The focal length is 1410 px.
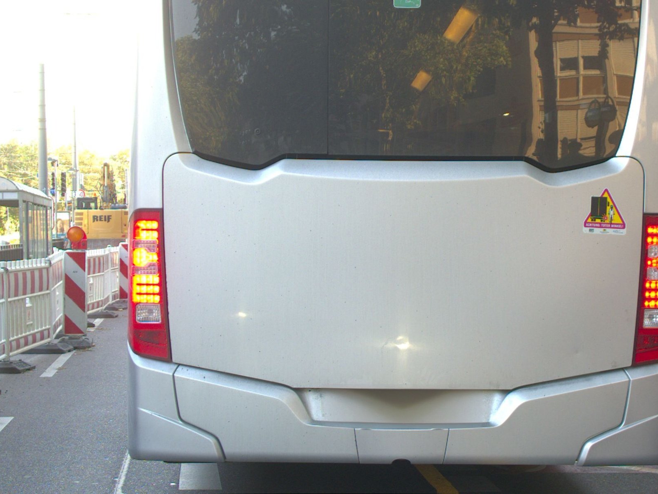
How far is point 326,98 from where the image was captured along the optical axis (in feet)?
20.6

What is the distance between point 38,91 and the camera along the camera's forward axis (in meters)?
58.8

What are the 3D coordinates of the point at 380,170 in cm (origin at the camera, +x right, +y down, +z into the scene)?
(23, -34, 632)

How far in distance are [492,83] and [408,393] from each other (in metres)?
1.42

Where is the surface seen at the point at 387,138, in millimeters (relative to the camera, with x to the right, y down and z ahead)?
(258, -474, 6233)

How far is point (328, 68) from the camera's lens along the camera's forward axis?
626 centimetres

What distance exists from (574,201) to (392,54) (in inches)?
40.7

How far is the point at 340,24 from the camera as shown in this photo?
627 cm

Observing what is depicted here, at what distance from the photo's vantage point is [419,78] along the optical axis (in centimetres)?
627

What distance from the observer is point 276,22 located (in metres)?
6.25

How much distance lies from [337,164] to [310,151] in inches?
5.9

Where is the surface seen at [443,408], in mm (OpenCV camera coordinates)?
(507, 712, 6262)

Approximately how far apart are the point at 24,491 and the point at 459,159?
11.2 feet

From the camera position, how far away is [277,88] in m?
6.26

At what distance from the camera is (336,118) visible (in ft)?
20.5

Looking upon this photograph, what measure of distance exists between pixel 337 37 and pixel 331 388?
155 centimetres

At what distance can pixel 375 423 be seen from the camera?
247 inches

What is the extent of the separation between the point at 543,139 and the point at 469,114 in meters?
0.35
